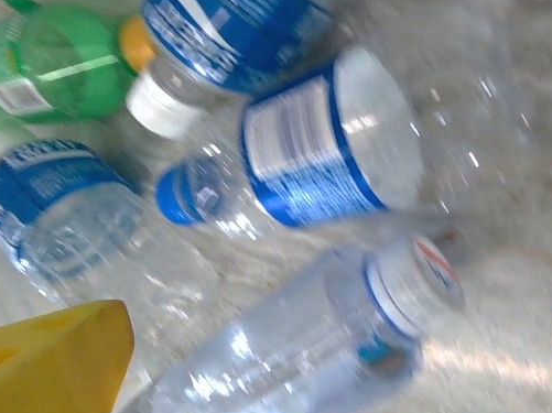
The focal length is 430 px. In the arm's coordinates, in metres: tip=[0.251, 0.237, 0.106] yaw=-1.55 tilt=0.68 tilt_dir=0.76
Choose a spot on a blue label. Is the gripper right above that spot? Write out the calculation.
Blue label: pixel (219, 8)
Going straight down, the gripper lands at: (418, 273)
Gap right in the image ≈ -0.058 m
Gap up in the image ≈ 0.088 m
Image right, in the arm's axes = (cos(yaw), sin(yaw)) = (cos(-1.55), sin(-1.55)) = (0.021, -1.000)
Image up, in the arm's axes = (-sin(yaw), cos(yaw)) = (1.000, 0.021)
Move = gap right × image right + gap up × image up = -0.058 × (0.021, -1.000) + 0.088 × (1.000, 0.021) = (0.087, 0.060) m
Target = tip + move = (0.251, 0.237) + (0.087, 0.060) = (0.338, 0.297) m
Length of the move = √(0.087² + 0.060²) = 0.106 m
Lined up (within 0.02 m)? 0.106 ≥ 0.02, so no
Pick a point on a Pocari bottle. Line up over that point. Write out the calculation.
Pocari bottle: pixel (69, 225)
Going straight down, the gripper lands at: (418, 273)
Gap right in the image ≈ -0.168 m
Gap up in the image ≈ 0.009 m
Image right, in the arm's axes = (cos(yaw), sin(yaw)) = (cos(-1.55), sin(-1.55)) = (0.021, -1.000)
Image up, in the arm's axes = (-sin(yaw), cos(yaw)) = (1.000, 0.021)
Move = gap right × image right + gap up × image up = -0.168 × (0.021, -1.000) + 0.009 × (1.000, 0.021) = (0.005, 0.168) m
Target = tip + move = (0.251, 0.237) + (0.005, 0.168) = (0.256, 0.405) m
Length of the move = √(0.005² + 0.168²) = 0.168 m
Lined up before the move (within 0.02 m)? 0.168 ≥ 0.02, so no
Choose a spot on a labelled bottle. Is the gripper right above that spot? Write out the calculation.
Labelled bottle: pixel (354, 112)
Going straight down, the gripper lands at: (418, 273)
Gap right in the image ≈ -0.010 m
Gap up in the image ≈ 0.049 m
Image right, in the arm's axes = (cos(yaw), sin(yaw)) = (cos(-1.55), sin(-1.55)) = (0.021, -1.000)
Image up, in the arm's axes = (-sin(yaw), cos(yaw)) = (1.000, 0.021)
Move = gap right × image right + gap up × image up = -0.010 × (0.021, -1.000) + 0.049 × (1.000, 0.021) = (0.049, 0.011) m
Target = tip + move = (0.251, 0.237) + (0.049, 0.011) = (0.300, 0.248) m
Length of the move = √(0.049² + 0.011²) = 0.050 m
Lined up (within 0.02 m)? 0.050 ≥ 0.02, so no
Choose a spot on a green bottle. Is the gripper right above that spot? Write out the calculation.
Green bottle: pixel (57, 67)
Going straight down, the gripper lands at: (418, 273)
Gap right in the image ≈ -0.171 m
Gap up in the image ≈ 0.086 m
Image right, in the arm's axes = (cos(yaw), sin(yaw)) = (cos(-1.55), sin(-1.55)) = (0.021, -1.000)
Image up, in the arm's axes = (-sin(yaw), cos(yaw)) = (1.000, 0.021)
Move = gap right × image right + gap up × image up = -0.171 × (0.021, -1.000) + 0.086 × (1.000, 0.021) = (0.082, 0.173) m
Target = tip + move = (0.251, 0.237) + (0.082, 0.173) = (0.333, 0.410) m
Length of the move = √(0.082² + 0.173²) = 0.191 m
Lined up (within 0.02 m)? 0.191 ≥ 0.02, so no
